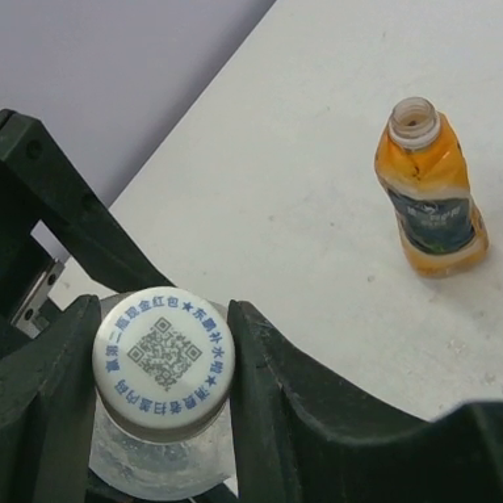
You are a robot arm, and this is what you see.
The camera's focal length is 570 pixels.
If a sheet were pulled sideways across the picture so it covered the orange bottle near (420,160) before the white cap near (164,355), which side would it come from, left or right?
Right.
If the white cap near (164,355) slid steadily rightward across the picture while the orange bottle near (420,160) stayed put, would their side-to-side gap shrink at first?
Yes.
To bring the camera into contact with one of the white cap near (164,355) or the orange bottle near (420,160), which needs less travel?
The white cap.
